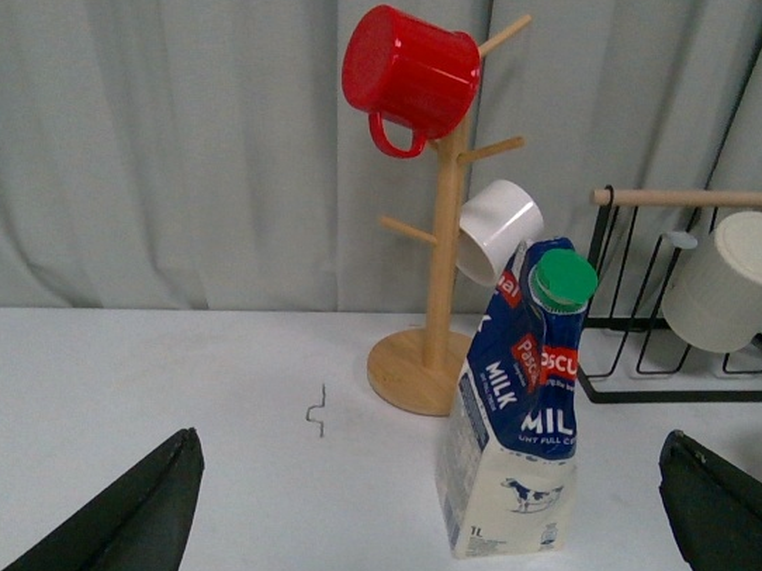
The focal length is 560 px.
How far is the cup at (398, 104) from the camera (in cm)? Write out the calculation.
Physical span ≈ 8.4 cm
Opposite edges: (382, 151), (428, 22)
Span in pixels = √((428 − 382)² + (151 − 22)²) = 137 px
Depth = focal length × physical span ÷ span in pixels = 560 × 8.4 ÷ 137 = 34.3 cm
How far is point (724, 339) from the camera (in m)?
0.47
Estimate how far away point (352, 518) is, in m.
0.40
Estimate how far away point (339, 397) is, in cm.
51.4
